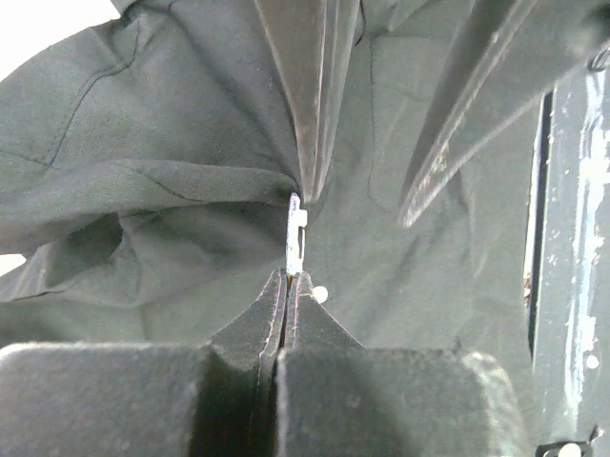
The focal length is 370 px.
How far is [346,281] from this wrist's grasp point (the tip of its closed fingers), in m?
0.15

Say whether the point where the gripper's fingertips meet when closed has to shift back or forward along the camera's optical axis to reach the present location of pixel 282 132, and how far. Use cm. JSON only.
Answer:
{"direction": "forward", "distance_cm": 6.5}

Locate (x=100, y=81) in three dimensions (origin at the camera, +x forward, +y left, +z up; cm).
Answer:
(20.9, 11.7, 8.6)

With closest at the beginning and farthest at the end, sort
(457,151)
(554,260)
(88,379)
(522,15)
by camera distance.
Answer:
(88,379) → (522,15) → (457,151) → (554,260)

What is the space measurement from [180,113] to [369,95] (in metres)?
0.14

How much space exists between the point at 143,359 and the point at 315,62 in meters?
0.07

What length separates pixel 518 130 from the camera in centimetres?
33.3

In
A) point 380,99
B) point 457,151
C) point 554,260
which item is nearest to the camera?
point 457,151

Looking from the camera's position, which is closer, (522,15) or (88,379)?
(88,379)

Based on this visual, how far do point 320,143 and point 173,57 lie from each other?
6.88 inches

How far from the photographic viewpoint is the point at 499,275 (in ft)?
1.13

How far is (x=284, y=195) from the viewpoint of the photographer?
0.553ft

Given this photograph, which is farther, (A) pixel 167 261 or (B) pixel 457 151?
(A) pixel 167 261

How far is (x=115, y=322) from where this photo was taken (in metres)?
0.25

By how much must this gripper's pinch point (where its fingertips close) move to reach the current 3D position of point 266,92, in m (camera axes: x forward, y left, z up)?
(0.069, 0.018, 0.101)

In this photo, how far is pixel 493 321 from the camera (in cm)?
34.5

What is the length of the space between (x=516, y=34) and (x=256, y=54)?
18.2 centimetres

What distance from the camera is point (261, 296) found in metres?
0.11

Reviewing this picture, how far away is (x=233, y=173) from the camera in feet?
0.51

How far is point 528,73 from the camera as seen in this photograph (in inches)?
2.80

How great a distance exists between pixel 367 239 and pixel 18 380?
0.28 meters

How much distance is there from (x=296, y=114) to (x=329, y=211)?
0.20 metres

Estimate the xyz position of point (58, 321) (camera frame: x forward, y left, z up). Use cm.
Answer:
(23.2, 15.6, -5.6)

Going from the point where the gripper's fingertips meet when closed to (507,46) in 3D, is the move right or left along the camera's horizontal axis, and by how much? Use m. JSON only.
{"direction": "right", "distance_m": 0.043}

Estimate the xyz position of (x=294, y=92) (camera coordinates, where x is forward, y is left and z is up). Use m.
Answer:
(0.090, 0.003, 0.034)

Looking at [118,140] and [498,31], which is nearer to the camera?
[498,31]

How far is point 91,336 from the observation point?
0.789ft
